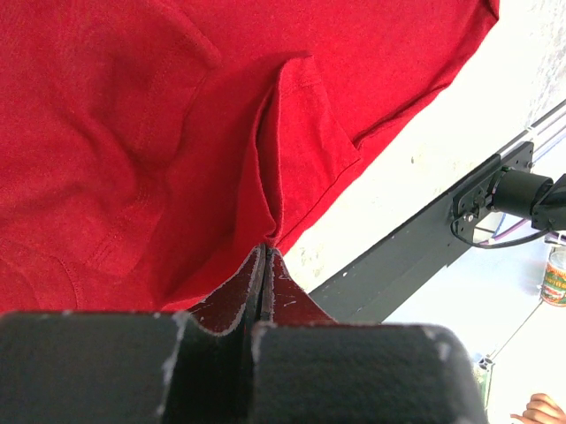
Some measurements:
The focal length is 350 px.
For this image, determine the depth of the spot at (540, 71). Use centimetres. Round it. 49 cm
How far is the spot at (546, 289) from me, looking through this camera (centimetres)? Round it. 83 cm
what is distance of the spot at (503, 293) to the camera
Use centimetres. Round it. 70 cm
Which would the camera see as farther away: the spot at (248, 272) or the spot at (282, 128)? the spot at (282, 128)
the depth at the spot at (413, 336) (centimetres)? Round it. 3 cm
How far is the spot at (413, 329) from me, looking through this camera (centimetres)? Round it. 3 cm
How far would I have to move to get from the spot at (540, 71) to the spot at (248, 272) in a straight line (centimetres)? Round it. 58 cm
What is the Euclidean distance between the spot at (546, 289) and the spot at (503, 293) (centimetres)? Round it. 23 cm
